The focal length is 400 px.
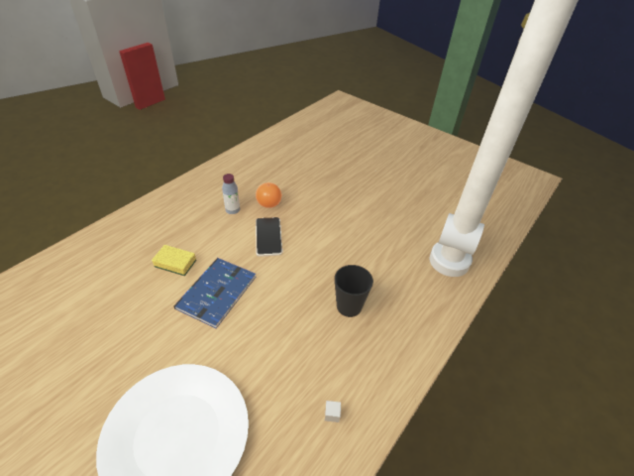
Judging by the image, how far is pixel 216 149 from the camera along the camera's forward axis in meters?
2.79

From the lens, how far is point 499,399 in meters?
1.62

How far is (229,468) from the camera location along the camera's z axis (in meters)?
0.70

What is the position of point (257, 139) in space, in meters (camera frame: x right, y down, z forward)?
(-0.219, -0.360, 1.478)

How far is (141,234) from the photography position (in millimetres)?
1112

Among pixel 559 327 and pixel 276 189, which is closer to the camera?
pixel 276 189

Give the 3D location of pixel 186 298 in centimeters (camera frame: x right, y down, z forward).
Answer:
(-30.6, 14.3, 95.2)

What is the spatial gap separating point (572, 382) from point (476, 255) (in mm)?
1014

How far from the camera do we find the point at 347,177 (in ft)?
4.39

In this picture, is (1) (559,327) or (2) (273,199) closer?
(2) (273,199)

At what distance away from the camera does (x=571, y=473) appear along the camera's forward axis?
1.44 m

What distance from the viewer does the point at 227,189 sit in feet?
3.69

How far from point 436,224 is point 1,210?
2379 mm

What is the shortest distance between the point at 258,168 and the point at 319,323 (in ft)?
2.08

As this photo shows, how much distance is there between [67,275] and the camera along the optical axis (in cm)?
100.3

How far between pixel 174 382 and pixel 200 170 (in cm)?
73.7

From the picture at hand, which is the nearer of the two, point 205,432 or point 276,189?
point 205,432

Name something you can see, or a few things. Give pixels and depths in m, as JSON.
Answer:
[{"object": "sponge", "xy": [174, 260], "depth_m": 1.014}, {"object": "book", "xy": [215, 293], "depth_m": 0.967}, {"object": "phone", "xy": [268, 237], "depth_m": 1.113}, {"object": "plate", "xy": [175, 426], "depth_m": 0.758}]
